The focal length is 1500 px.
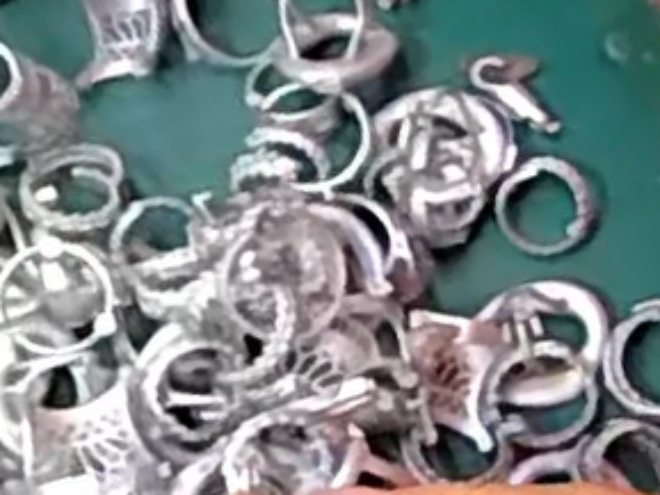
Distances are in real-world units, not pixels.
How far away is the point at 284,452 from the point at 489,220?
7.7cm

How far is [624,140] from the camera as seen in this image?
14.42 inches

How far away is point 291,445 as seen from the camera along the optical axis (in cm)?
32.5

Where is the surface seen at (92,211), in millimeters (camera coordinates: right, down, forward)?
(-55, -8, 368)

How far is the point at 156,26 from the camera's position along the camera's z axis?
0.38 m

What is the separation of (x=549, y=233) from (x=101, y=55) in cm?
12.0

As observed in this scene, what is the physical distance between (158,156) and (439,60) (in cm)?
7.3

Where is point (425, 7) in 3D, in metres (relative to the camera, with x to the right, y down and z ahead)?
(0.024, -0.060, 0.382)

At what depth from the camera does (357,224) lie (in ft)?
1.15

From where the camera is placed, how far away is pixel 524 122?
0.37 metres

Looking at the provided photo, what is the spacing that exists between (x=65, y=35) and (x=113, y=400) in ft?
0.34

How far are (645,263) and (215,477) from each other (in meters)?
0.12

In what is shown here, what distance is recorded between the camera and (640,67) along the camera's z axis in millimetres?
371

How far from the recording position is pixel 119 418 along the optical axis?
33.0cm

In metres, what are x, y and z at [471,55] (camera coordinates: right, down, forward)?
(0.035, -0.048, 0.376)

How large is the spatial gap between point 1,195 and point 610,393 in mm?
151

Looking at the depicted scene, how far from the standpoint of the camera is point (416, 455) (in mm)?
336

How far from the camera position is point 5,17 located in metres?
0.39
